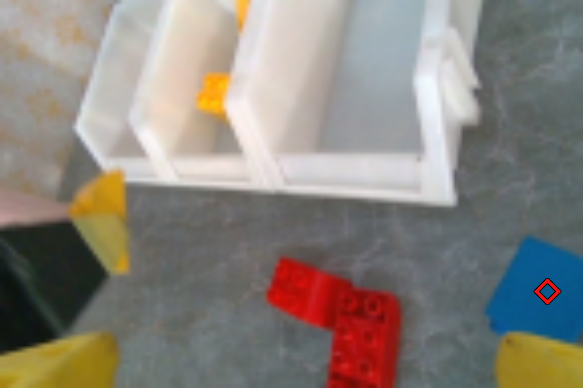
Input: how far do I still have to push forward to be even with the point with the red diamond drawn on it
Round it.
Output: 5 cm
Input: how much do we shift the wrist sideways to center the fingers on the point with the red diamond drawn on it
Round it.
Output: 10 cm right
